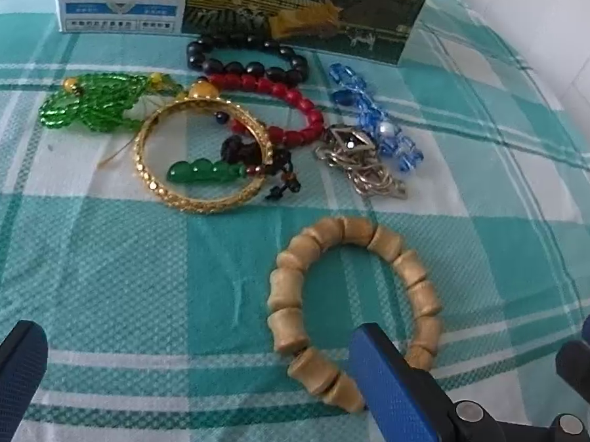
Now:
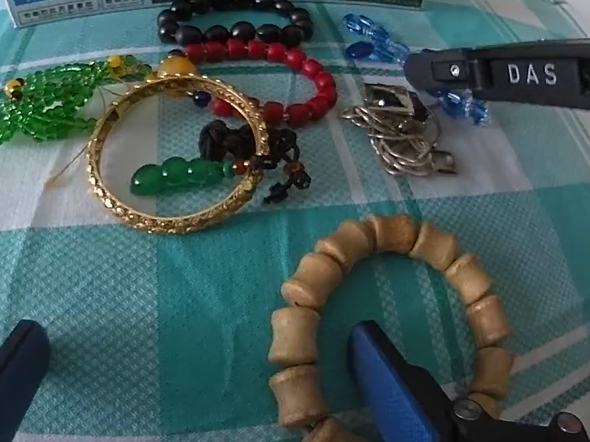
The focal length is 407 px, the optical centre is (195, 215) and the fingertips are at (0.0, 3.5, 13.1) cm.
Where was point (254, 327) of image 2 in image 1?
[256, 283]
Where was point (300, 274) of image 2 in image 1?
[292, 248]
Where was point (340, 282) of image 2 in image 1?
[318, 257]
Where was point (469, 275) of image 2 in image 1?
[410, 264]
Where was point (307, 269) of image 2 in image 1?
[297, 245]
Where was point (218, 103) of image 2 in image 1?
[235, 122]
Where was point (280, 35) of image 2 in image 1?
[283, 77]
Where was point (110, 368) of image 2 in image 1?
[150, 304]
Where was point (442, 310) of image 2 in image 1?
[389, 289]
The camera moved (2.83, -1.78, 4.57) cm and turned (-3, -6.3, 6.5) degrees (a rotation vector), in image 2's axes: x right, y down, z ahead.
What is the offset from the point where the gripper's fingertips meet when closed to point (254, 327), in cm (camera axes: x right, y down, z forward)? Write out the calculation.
Same point in image 1: (256, 283)
Lens distortion: small
With the camera's turn undone = (256, 283) rotated by (3, 6.3, -6.5) degrees = (308, 253)
Shift in y = 253 − 327 = -74 px
Pixels from centre = 253 − 215 = 38 px
Depth = (focal length × move down − pixels from centre × move ahead) ÷ shift = (407 × (-1.78) − 38 × 4.57) ÷ (-74) = (-724.46 − 173.66) ÷ (-74) = -898.12 ÷ (-74) = 12.1 cm
Right of the camera ≈ 1.8 cm
Down from the camera ≈ 3.5 cm
Offset = (right, down, depth) − fingertips = (1.8, 3.5, 12.1) − (0.0, 3.5, 13.1) = (1.8, 0.0, -1.0) cm
Between the fingers? yes
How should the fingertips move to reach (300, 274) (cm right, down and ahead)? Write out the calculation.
Same point in image 1: (292, 248)
Lens distortion: small
With the camera's turn undone = (292, 248) rotated by (3, 6.3, -6.5) degrees = (342, 213)
Shift in y = 213 − 274 = -61 px
Pixels from centre = 213 − 215 = -2 px
Depth = (focal length × move down − pixels from centre × move ahead) ÷ shift = (407 × (-1.78) − (-2) × 4.57) ÷ (-61) = (-724.46 − (-9.14)) ÷ (-61) = -715.32 ÷ (-61) = 11.7 cm
Right of the camera = (x − centre x) × depth ÷ focal length = (300 − 195) × 11.7 ÷ 407 = 3.0 cm
Down from the camera = (y − centre y) × depth ÷ focal length = (274 − 215) × 11.7 ÷ 407 = 1.7 cm
Offset = (right, down, depth) − fingertips = (3.0, 1.7, 11.7) − (0.0, 3.5, 13.1) = (3.0, -1.8, -1.4) cm
Between the fingers? no
